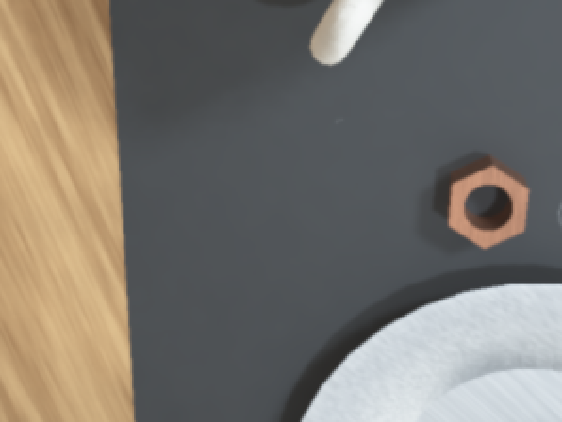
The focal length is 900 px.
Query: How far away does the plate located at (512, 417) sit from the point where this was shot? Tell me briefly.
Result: The plate located at (512, 417) has a depth from the camera of 332 millimetres.
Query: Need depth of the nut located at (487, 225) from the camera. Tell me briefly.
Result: In camera coordinates, the nut located at (487, 225) has a depth of 304 millimetres.
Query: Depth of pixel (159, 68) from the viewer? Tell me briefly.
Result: Pixel (159, 68) is at a depth of 311 millimetres.
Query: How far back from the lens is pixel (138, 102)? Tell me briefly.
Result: The camera sees pixel (138, 102) at a depth of 316 millimetres.
